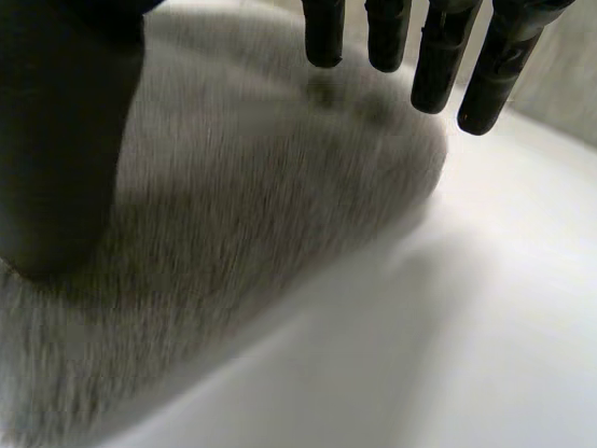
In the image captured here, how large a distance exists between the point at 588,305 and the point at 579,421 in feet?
0.268

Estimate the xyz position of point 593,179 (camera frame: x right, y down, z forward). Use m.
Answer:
(0.289, -0.044, 0.408)

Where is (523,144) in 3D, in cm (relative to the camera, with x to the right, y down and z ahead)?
(23.6, -8.3, 43.9)

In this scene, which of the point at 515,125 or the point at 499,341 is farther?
the point at 515,125

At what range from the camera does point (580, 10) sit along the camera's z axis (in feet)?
1.606

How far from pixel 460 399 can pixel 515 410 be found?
2.6cm

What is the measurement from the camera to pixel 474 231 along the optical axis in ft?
0.901

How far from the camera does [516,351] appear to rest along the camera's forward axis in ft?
0.690

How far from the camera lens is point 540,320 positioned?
0.753 feet

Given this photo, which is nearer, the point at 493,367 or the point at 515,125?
the point at 493,367

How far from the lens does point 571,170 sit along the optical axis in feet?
1.353

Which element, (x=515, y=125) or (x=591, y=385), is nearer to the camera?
(x=591, y=385)

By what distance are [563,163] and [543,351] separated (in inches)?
11.31

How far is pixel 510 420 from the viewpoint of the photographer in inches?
7.18

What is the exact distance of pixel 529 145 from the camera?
0.446m

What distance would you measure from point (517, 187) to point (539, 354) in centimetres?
16.6

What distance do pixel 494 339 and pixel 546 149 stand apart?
0.327 m

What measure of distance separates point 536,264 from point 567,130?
0.360 m

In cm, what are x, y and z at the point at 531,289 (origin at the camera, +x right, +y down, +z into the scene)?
(13.7, 3.8, 24.6)

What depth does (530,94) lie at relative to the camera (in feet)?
1.798

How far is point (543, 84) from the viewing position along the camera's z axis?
1.754 feet
